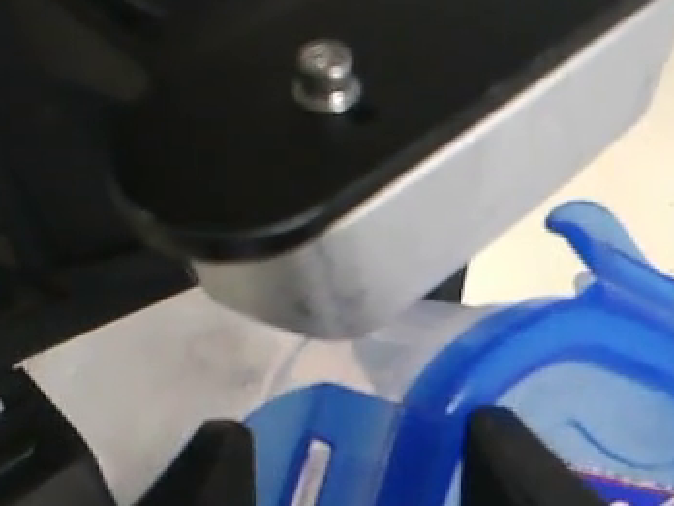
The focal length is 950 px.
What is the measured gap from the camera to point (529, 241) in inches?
13.27

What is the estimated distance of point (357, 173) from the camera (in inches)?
3.00

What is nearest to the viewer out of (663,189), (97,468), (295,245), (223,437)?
(295,245)

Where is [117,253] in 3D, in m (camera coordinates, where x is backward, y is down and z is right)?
(-0.120, 0.000, -0.028)

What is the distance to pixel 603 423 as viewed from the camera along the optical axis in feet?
0.441

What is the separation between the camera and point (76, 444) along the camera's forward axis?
0.442ft

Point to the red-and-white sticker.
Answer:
(634,505)

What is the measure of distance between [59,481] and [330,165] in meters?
0.076

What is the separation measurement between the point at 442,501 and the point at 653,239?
29.5 cm

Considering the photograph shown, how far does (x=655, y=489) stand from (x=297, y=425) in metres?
0.056

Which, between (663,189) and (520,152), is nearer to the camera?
(520,152)

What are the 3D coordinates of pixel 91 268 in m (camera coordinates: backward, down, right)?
(-0.120, 0.002, -0.031)

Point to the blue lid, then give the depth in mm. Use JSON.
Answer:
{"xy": [580, 340], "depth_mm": 124}

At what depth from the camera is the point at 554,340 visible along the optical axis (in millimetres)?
122

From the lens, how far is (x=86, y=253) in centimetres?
12.1

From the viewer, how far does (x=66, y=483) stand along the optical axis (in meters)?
0.132

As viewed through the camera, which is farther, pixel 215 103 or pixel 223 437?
pixel 223 437

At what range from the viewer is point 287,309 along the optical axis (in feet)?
0.268

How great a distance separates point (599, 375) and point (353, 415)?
0.116 ft
